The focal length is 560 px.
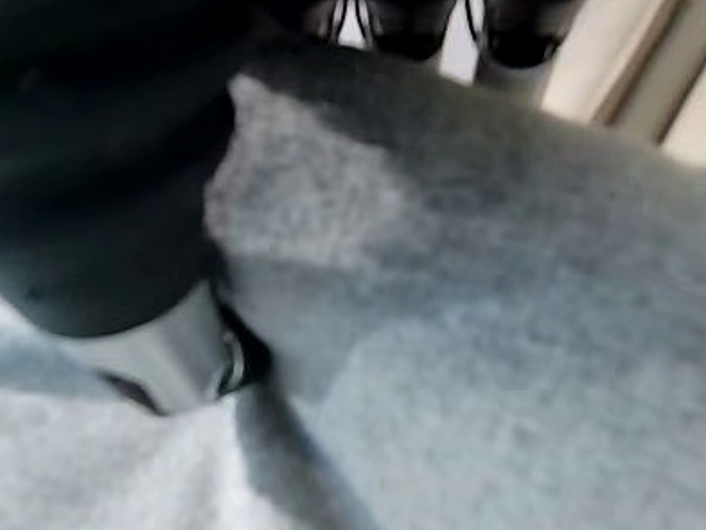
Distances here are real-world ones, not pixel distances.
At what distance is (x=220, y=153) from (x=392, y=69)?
0.129 ft

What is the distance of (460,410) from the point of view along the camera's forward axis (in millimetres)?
80

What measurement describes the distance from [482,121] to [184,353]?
5.7 centimetres

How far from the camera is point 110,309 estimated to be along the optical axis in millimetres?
72

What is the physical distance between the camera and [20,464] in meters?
0.10

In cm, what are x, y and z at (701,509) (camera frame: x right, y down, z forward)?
(4.3, 3.0, 6.9)

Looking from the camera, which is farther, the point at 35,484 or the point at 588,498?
the point at 35,484

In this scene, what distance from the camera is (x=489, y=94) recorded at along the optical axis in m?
0.09

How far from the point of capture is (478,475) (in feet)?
0.26

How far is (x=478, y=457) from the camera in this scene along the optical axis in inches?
3.10

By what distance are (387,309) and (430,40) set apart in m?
0.06

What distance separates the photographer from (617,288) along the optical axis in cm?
7.7

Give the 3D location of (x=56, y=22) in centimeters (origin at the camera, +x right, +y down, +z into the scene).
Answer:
(-2.3, -1.9, 4.5)

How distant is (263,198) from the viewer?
0.09 meters

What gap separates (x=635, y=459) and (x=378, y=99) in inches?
2.49

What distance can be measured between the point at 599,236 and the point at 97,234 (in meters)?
0.06

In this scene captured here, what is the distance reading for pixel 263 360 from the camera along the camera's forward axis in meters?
0.10

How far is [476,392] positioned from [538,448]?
0.01 m

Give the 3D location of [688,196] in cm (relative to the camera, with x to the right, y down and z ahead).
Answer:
(4.6, -0.9, 7.8)
